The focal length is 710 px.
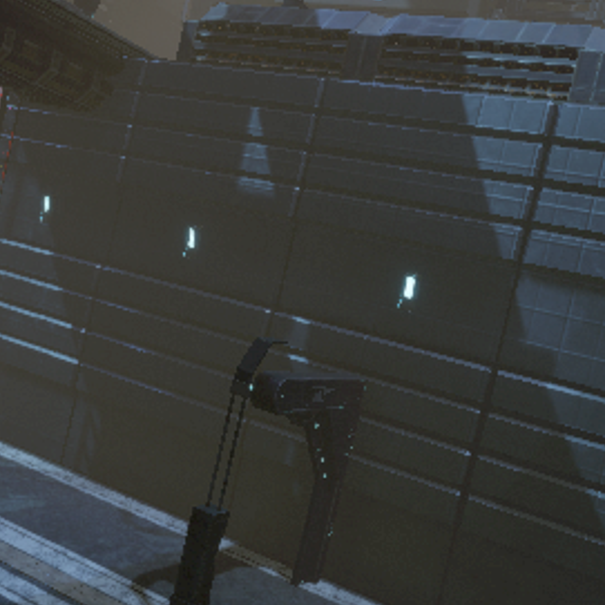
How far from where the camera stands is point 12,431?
23.3 meters

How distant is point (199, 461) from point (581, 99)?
13061mm

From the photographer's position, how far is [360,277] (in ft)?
57.0

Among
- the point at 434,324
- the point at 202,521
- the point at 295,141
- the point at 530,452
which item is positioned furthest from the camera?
the point at 295,141

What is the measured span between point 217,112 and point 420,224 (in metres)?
6.87

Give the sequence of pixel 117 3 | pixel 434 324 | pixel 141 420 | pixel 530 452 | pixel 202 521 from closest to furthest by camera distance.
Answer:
1. pixel 202 521
2. pixel 530 452
3. pixel 434 324
4. pixel 141 420
5. pixel 117 3

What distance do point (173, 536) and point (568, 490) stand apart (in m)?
9.69

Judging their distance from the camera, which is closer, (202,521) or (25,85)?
(202,521)

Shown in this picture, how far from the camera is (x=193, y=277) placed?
2016cm

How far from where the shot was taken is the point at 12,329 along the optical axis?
23400 mm

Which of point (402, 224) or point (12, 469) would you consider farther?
point (12, 469)

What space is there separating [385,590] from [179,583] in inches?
212

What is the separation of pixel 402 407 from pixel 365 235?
4288mm

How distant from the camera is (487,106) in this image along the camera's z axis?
51.9 ft

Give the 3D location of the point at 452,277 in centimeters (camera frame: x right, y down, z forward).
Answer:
(352, -56, 1609)

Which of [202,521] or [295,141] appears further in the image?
[295,141]

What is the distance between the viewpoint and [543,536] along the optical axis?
14169 millimetres

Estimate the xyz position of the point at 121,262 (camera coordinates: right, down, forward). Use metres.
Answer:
(-4.89, -1.11, 21.60)

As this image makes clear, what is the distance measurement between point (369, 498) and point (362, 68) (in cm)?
1064

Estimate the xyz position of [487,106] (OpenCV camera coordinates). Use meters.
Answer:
(4.27, -4.44, 15.82)

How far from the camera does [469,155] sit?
15.9m

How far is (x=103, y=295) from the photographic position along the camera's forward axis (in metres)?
21.6

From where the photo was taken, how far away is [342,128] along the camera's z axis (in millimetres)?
17831
